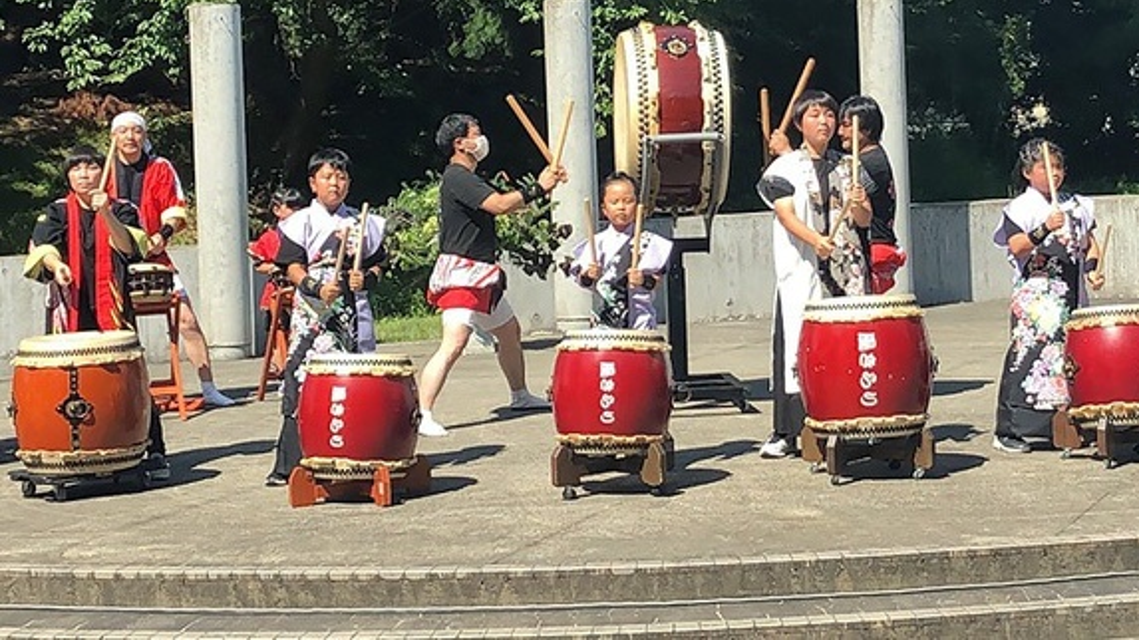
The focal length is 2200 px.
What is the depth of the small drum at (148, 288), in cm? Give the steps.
Edge pixels: (149, 262), (149, 313)
Actual size ≈ 29.6 cm
Size in the image = 313 - 262 = 51 px
Distance from the camera = focal length × actual size / size in the image = 2200 × 29.6 / 51 = 1276.9 cm
